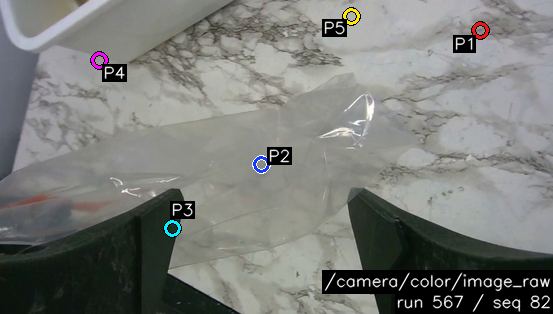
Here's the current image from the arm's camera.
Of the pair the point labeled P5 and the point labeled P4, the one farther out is the point labeled P4.
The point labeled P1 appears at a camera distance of 32 centimeters.
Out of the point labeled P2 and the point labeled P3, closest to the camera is the point labeled P3.
